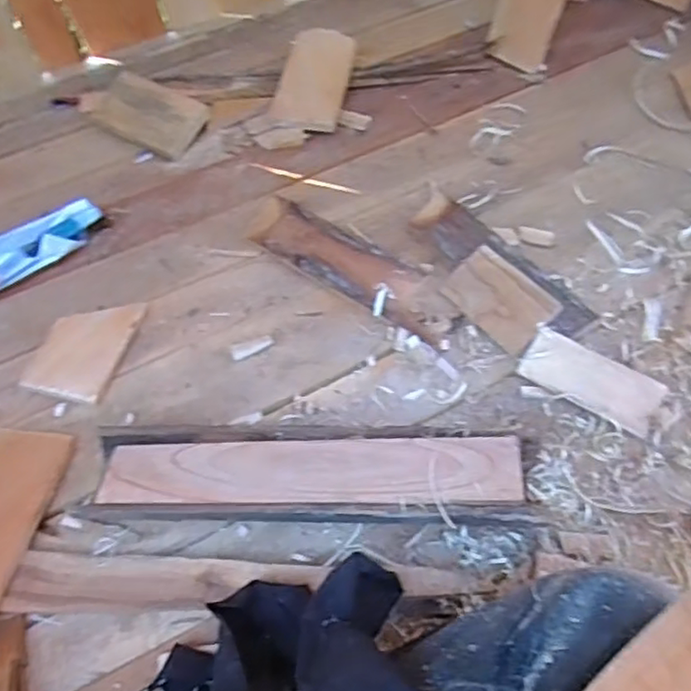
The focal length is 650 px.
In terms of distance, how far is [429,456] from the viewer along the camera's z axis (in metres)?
0.59

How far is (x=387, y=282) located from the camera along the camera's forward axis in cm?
76.1

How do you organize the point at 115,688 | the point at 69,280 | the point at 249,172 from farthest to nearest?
the point at 249,172
the point at 69,280
the point at 115,688

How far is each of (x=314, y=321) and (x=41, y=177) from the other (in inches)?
19.53

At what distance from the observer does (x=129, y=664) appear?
0.57 metres

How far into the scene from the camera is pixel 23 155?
978 millimetres

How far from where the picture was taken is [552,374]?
685 mm

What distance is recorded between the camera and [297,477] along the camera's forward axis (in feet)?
1.93

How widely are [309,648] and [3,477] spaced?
1.280 ft

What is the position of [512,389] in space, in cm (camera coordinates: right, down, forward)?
(17.9, 4.7, 69.8)

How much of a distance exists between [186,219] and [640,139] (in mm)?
637

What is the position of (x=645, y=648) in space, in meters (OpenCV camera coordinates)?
(0.154, 0.156, 0.336)

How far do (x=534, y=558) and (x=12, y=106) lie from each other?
3.280ft

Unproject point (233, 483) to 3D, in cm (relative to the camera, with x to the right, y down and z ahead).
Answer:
(-10.2, 12.6, 59.7)

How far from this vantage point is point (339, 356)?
0.74 m

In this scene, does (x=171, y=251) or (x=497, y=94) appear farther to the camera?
(x=497, y=94)

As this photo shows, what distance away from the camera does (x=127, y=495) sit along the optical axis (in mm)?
615

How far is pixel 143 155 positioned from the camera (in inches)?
37.39

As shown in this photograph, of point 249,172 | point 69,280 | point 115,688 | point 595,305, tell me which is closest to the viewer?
point 115,688

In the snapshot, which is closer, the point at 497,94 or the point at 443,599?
the point at 443,599

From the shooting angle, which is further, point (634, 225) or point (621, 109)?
point (621, 109)

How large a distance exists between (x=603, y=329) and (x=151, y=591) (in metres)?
0.54

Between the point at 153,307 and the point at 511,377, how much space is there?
43.5 centimetres
